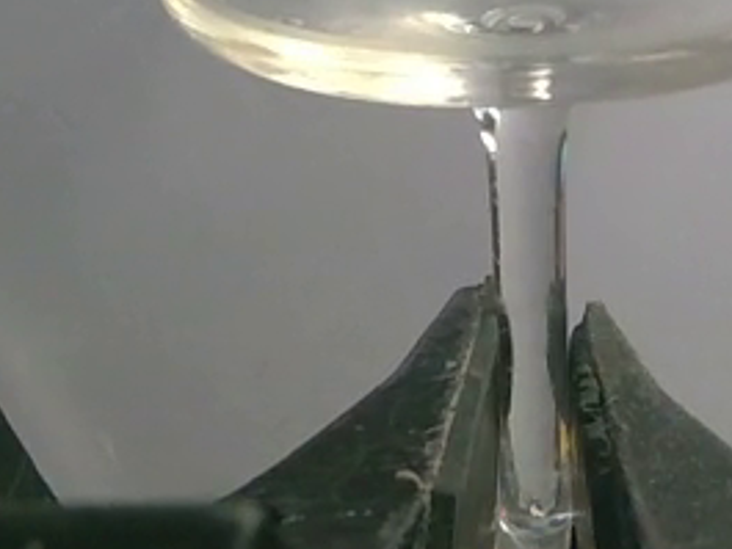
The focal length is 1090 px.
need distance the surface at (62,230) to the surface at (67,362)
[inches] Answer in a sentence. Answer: The distance of the surface at (62,230) from the surface at (67,362) is about 4.5 in.
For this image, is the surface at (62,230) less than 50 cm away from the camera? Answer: no
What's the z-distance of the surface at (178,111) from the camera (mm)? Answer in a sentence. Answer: Measured from the camera, the surface at (178,111) is 869 mm away.
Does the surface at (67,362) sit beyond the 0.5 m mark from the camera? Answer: yes
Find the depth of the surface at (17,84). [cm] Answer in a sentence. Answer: The surface at (17,84) lies at roughly 89.8 cm from the camera.
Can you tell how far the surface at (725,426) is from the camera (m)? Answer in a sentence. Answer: From the viewpoint of this photo, the surface at (725,426) is 0.826 m away.
